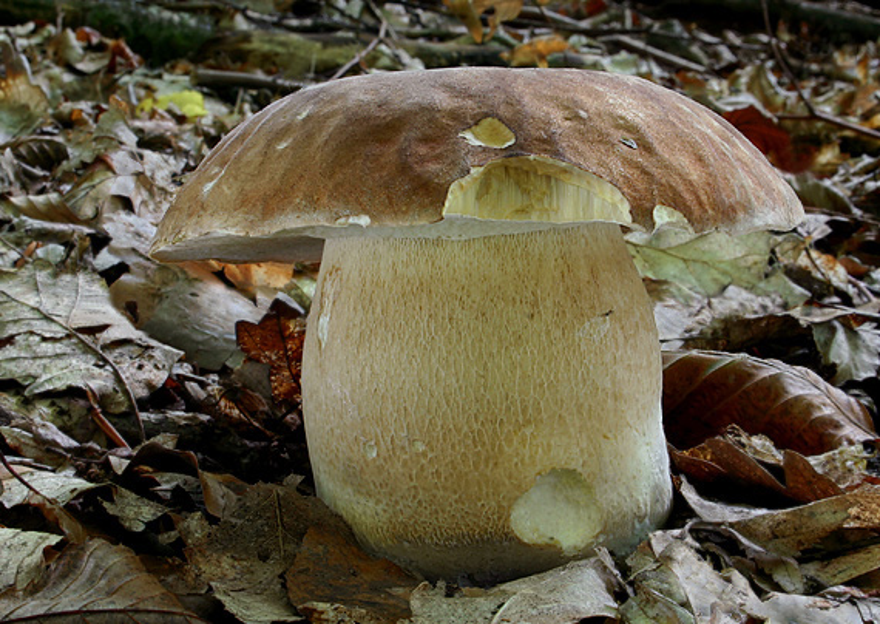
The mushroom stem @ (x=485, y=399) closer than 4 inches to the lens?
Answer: No
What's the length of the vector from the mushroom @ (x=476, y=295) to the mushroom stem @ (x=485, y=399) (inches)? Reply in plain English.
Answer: I get 1.0 inches.
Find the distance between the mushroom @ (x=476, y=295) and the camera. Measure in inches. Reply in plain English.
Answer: It's roughly 10.4 inches from the lens.
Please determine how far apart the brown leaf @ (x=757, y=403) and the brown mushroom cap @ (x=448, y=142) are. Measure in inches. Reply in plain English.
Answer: approx 6.0 inches
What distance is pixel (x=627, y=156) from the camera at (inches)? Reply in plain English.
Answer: About 9.2 inches from the camera.
